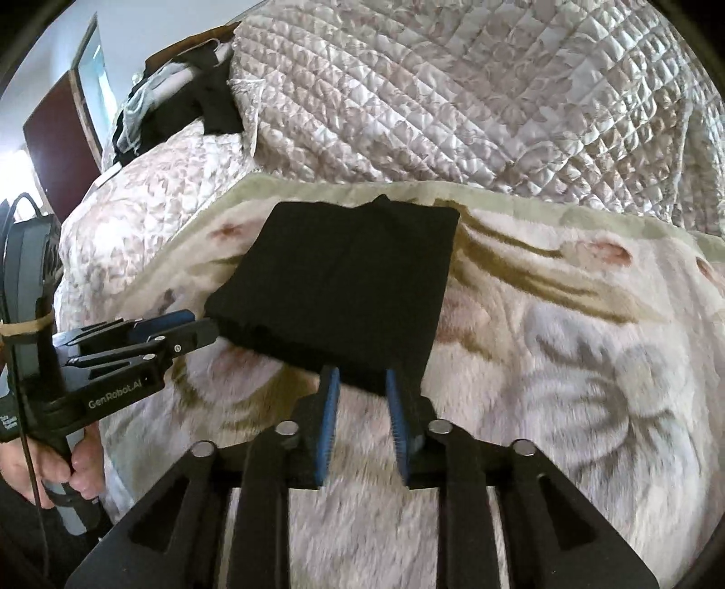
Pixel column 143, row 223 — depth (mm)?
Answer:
329 millimeters
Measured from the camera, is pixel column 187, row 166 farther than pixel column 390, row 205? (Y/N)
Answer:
Y
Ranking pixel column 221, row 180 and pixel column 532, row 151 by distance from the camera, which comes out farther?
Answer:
pixel column 221, row 180
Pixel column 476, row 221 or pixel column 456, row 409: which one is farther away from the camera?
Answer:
pixel column 476, row 221
